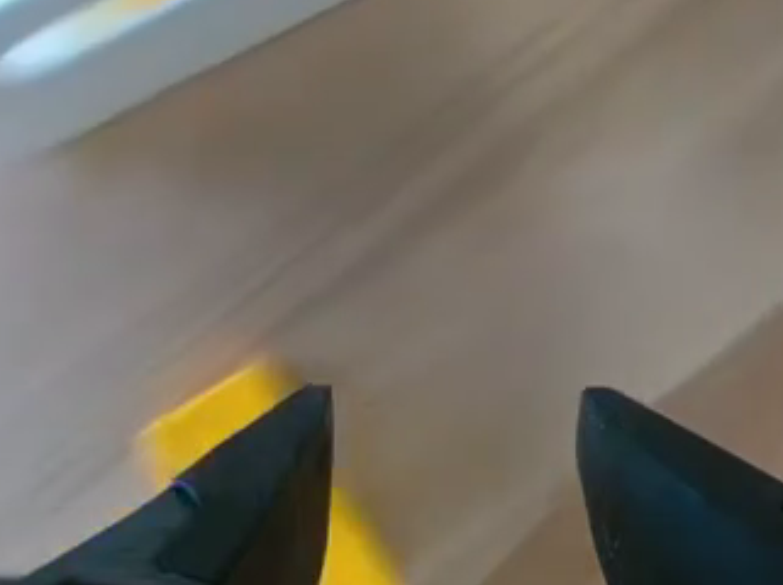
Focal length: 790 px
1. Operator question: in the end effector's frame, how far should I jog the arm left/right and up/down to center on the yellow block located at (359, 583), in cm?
left 1.8 centimeters; down 6.2 centimeters
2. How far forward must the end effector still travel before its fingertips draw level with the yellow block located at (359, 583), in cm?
4.1 centimeters
